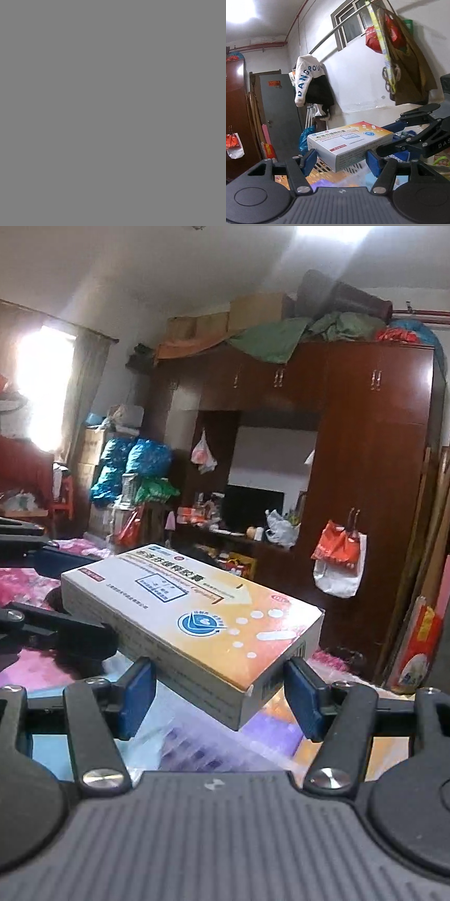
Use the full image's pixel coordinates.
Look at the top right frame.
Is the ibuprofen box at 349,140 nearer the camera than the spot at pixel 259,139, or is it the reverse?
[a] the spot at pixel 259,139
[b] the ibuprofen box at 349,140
b
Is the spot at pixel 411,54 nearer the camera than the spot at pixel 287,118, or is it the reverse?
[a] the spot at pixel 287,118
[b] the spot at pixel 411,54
b
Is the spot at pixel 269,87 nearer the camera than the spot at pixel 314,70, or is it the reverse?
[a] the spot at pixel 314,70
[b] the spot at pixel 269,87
a
